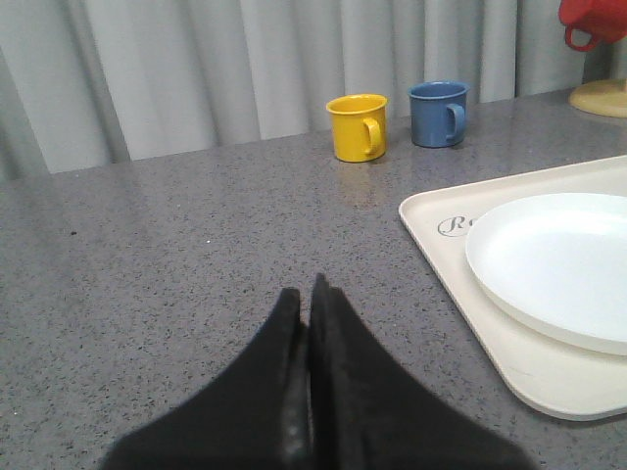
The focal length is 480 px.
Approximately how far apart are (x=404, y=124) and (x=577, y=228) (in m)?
0.349

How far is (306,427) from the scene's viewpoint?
0.241ft

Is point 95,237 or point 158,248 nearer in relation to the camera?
point 158,248

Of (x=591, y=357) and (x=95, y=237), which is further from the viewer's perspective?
(x=95, y=237)

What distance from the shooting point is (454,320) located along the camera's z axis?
33.7 centimetres

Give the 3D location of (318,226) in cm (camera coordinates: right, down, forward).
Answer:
(0.5, 1.3, 47.7)

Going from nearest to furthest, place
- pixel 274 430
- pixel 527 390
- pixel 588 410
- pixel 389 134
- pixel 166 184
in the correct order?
pixel 274 430, pixel 588 410, pixel 527 390, pixel 166 184, pixel 389 134

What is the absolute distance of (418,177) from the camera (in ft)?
1.802

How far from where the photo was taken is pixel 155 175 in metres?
0.661

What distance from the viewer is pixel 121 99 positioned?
26.99 inches

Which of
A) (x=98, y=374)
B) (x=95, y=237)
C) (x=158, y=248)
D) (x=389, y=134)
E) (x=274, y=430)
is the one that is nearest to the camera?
(x=274, y=430)

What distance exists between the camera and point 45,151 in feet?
2.319

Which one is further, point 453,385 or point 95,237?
point 95,237

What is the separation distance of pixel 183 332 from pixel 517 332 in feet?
0.778

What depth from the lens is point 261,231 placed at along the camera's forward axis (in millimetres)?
484

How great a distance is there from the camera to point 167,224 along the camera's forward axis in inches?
20.67

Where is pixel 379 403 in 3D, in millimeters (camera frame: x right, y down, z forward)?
(9, 28, 70)

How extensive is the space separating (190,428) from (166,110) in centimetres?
69.0

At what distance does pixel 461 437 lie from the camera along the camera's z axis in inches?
2.42

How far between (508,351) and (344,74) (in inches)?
19.89

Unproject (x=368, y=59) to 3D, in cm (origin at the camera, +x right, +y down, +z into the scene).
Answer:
(7.9, -22.3, 69.7)

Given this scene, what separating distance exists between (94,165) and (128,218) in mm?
225

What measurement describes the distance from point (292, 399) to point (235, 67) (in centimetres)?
67.7
